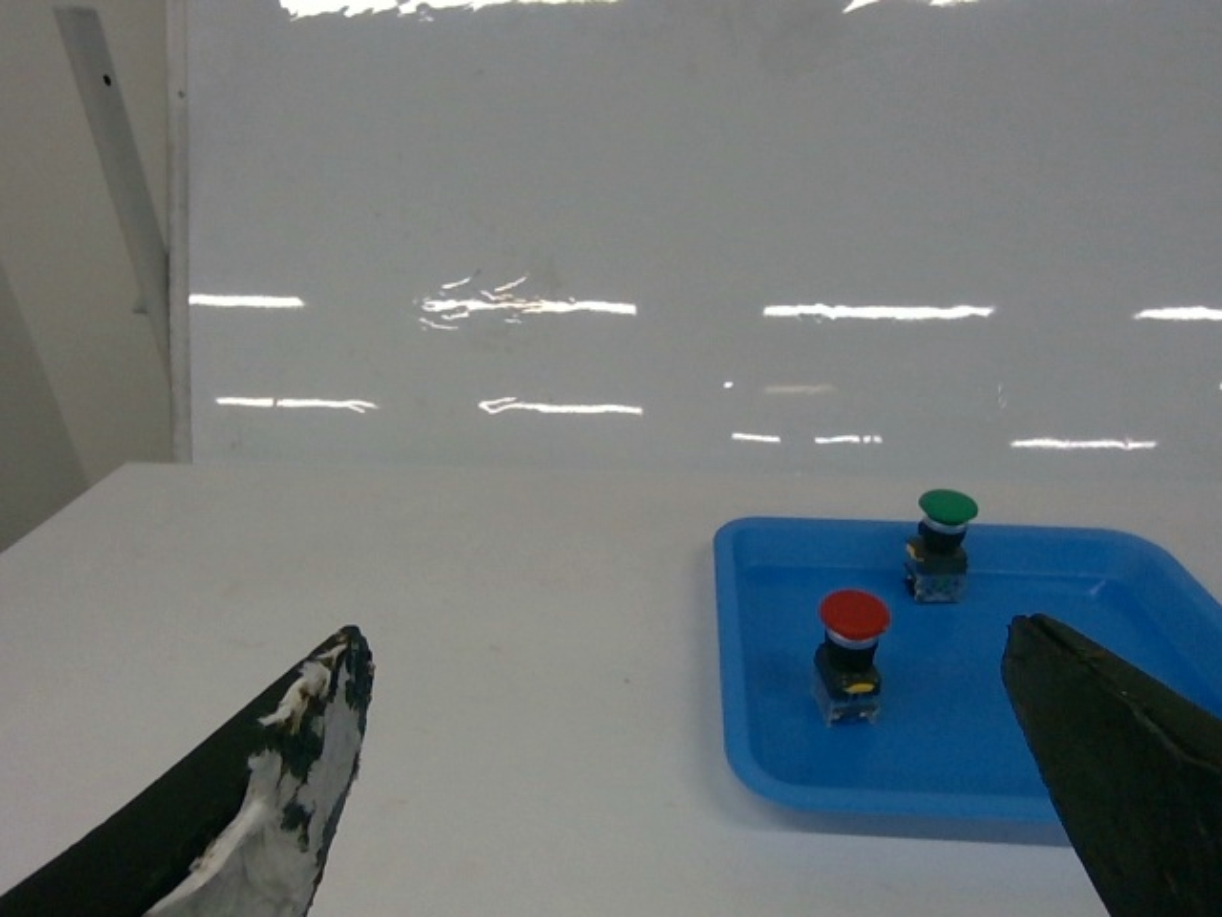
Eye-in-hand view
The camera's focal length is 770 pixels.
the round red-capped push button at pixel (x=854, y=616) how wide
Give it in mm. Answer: approximately 37 millimetres
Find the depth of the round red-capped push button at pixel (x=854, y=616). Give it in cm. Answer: approximately 42.3 centimetres
